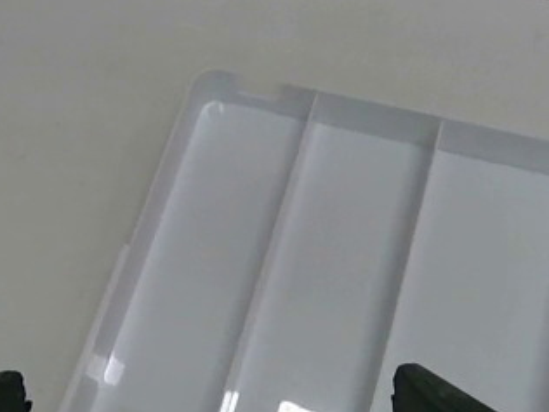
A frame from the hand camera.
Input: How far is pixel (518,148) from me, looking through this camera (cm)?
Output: 44.0 centimetres.
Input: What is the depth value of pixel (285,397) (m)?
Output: 0.394 metres.
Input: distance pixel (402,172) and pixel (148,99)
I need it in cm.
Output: 18.1 centimetres.
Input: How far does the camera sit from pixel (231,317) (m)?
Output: 0.416 metres.
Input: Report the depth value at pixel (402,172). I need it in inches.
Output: 17.9 inches.
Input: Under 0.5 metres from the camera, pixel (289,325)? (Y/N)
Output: Y.
